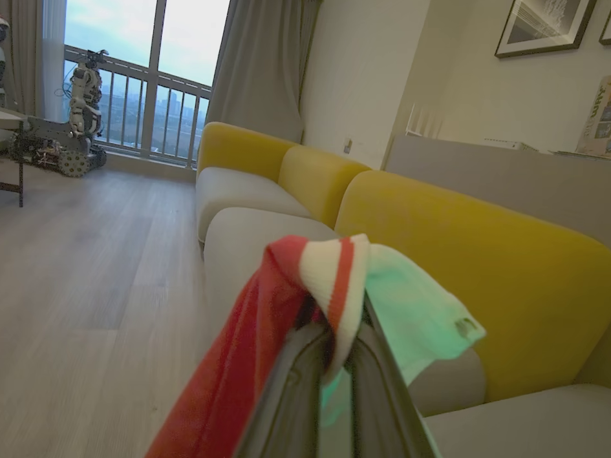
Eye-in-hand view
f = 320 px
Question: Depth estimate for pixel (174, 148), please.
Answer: 3473 mm

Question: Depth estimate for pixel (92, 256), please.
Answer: 1498 mm

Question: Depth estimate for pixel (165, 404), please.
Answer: 838 mm

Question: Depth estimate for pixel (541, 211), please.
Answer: 943 mm

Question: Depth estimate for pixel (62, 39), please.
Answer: 2795 mm

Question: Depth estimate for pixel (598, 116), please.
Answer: 995 mm

